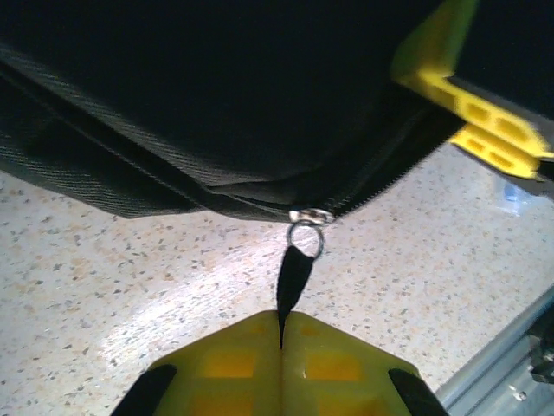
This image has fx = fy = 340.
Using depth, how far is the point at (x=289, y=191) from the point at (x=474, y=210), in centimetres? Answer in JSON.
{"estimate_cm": 20.5}

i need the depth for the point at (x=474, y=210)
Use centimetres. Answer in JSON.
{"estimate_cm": 25.6}

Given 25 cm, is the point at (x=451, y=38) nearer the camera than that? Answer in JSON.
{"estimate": true}

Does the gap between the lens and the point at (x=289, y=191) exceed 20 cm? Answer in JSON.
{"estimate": false}

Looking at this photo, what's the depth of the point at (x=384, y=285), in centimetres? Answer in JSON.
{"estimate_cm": 22.9}

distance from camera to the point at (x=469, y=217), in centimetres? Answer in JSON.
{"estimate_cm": 25.5}

